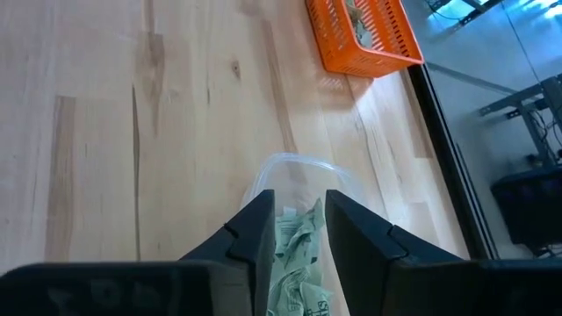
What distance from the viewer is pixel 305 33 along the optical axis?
32.2 centimetres

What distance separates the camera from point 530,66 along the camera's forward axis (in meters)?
3.55

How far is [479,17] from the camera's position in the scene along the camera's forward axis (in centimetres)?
337.2

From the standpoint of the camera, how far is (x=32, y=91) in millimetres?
171

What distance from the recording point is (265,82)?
0.879 feet

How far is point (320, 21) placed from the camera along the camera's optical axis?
31.4 centimetres

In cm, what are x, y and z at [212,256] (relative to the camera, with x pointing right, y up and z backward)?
(-1.4, -2.1, -6.1)

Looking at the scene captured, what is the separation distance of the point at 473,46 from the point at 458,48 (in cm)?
38.4

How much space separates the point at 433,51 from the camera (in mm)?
2477

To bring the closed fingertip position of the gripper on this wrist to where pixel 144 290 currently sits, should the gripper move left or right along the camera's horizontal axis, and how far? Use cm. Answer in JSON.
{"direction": "left", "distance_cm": 2.8}

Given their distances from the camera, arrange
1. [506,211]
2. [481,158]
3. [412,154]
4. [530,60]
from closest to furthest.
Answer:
[412,154] < [506,211] < [481,158] < [530,60]

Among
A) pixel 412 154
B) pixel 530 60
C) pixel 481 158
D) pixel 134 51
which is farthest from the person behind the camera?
pixel 530 60

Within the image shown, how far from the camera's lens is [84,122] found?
18.0 cm

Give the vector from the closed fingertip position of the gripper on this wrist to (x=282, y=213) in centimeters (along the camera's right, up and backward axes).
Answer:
(-0.9, -2.8, -12.1)

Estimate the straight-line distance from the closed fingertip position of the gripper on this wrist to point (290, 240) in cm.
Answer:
10.9

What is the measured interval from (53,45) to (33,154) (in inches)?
2.98

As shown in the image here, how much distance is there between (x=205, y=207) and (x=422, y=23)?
3000 millimetres

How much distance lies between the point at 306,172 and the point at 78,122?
17.3cm

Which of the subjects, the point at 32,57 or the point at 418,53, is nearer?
the point at 32,57

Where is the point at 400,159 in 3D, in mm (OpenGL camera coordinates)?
(141, -3, -335)

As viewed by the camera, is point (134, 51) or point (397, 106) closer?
point (134, 51)

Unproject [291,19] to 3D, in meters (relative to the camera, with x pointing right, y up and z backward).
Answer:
(0.012, 0.152, -0.317)

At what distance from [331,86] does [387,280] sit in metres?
0.28

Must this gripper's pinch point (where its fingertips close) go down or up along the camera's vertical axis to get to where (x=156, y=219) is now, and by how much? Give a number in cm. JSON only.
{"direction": "down", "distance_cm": 2.2}

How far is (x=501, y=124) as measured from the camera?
8.742ft

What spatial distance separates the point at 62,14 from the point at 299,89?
0.20 m

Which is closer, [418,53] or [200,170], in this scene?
[200,170]
